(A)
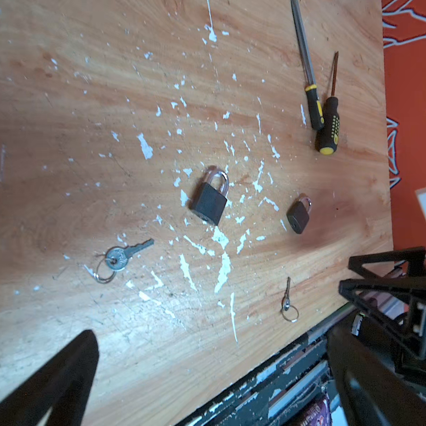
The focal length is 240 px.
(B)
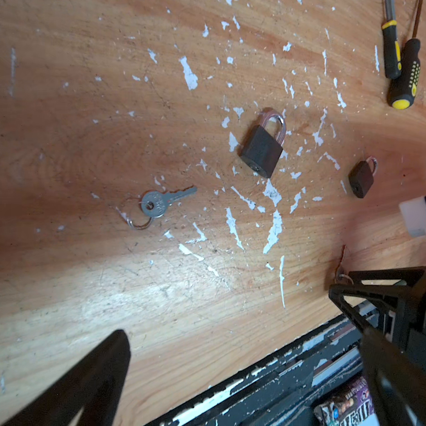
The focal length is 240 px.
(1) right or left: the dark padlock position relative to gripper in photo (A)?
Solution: Right
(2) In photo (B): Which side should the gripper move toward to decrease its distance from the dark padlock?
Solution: Right
